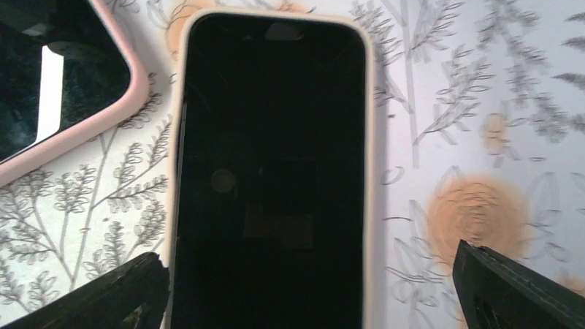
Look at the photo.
Distance from the claw tips to the phone case at (31, 159) is estimated at 106 mm.
Distance from the claw tips to the half-out phone at (263, 254) is estimated at 33 mm.
